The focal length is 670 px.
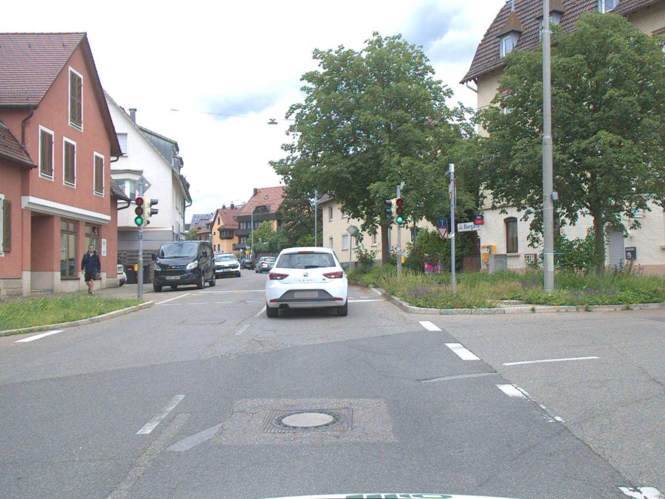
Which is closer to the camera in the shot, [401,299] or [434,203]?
[401,299]

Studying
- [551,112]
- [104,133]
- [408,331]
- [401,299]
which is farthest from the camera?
[104,133]

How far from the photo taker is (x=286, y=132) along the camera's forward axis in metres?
32.0

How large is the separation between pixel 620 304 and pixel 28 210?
18.5 m

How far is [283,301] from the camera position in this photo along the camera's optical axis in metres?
13.3

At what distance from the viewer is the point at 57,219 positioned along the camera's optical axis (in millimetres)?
24866

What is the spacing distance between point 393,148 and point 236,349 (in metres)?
17.7

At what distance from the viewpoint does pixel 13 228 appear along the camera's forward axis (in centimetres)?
2177

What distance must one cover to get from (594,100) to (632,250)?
1263 cm

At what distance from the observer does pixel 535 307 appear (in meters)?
14.8

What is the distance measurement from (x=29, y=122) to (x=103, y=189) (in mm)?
6647

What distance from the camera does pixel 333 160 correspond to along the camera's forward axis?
92.0 feet

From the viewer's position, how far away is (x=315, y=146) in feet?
96.8

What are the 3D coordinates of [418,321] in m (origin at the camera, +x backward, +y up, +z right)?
(-12.87, -1.32, 1.66)

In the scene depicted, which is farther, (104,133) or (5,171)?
(104,133)

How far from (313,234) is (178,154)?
29.2 metres

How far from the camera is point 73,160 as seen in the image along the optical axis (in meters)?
25.9

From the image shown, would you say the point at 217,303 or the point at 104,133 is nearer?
the point at 217,303

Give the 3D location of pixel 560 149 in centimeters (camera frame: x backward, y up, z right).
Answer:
(-1984, 286, 685)

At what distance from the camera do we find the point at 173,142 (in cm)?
4503

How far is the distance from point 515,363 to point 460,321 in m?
4.46

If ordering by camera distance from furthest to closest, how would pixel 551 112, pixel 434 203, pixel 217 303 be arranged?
1. pixel 434 203
2. pixel 551 112
3. pixel 217 303

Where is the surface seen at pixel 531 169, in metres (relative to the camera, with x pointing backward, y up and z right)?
(-19.63, 2.26, 5.90)
